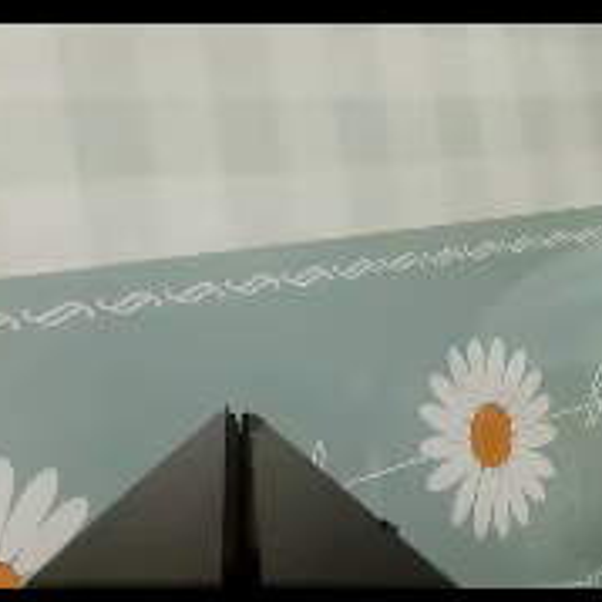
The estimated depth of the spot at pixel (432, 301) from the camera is 0.486 m.
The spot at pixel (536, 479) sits 0.522 m from the camera.
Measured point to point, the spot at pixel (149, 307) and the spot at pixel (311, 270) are 0.098 m apart.
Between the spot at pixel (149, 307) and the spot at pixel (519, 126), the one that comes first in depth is the spot at pixel (149, 307).
